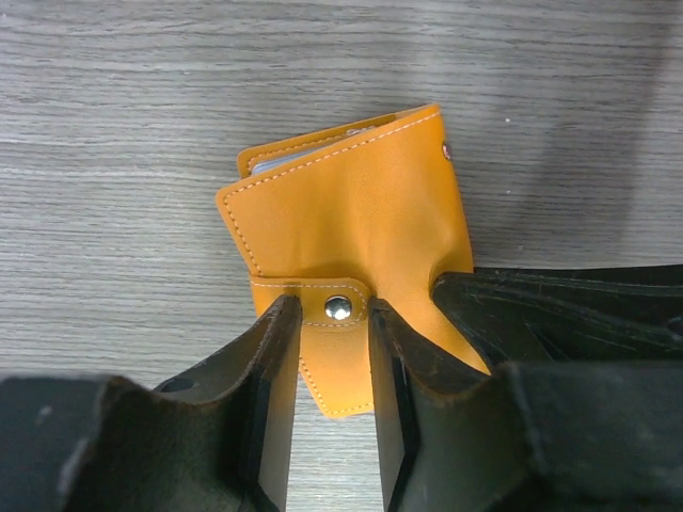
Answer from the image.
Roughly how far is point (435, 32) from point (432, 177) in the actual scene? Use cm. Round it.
about 5 cm

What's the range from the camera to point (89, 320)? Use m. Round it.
about 0.17 m

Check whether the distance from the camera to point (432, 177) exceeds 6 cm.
yes

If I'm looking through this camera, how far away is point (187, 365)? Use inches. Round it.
about 7 in

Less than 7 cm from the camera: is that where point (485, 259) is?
no

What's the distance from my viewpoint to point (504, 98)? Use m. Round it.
about 0.14 m

